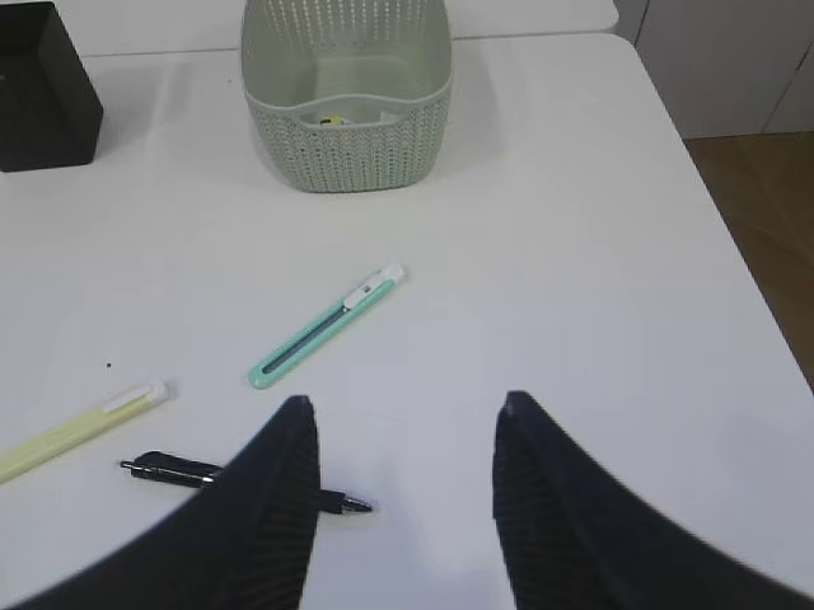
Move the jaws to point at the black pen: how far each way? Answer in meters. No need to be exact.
Left by 0.13 metres, down by 0.17 metres.

